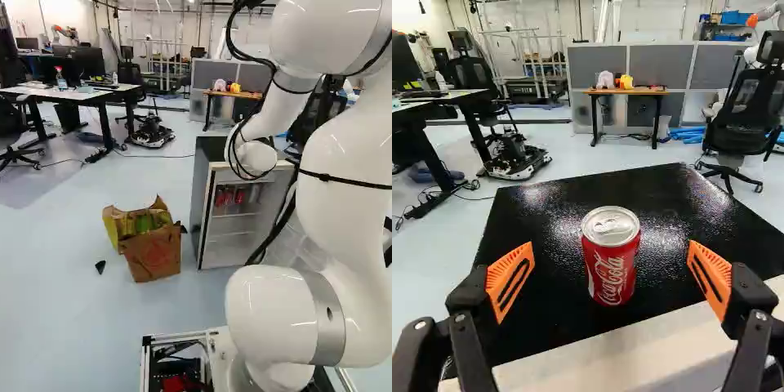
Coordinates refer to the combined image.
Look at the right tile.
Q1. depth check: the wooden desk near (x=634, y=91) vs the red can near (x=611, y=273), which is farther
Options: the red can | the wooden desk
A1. the wooden desk

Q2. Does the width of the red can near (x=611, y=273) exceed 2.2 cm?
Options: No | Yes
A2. Yes

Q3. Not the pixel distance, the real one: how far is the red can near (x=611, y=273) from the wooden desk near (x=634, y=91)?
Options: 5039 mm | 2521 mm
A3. 2521 mm

